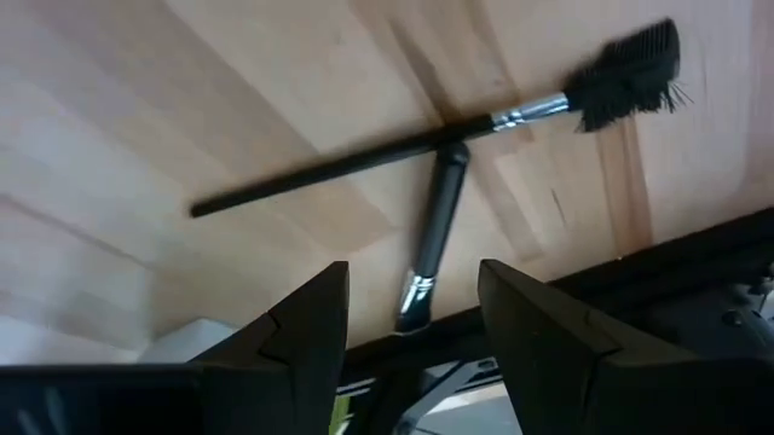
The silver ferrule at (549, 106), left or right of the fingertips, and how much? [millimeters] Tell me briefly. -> Around 37 mm to the right.
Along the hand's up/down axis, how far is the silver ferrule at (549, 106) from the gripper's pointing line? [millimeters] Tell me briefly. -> Just 45 mm up.
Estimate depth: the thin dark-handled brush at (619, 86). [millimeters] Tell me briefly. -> The depth is 106 mm.
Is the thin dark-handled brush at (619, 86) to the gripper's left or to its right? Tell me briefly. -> From what I can see, right.
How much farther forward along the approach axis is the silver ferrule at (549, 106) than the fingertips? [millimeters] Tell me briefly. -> Approximately 21 mm.
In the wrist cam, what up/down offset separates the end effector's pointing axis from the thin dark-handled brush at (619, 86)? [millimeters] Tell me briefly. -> A correction of 51 mm up.
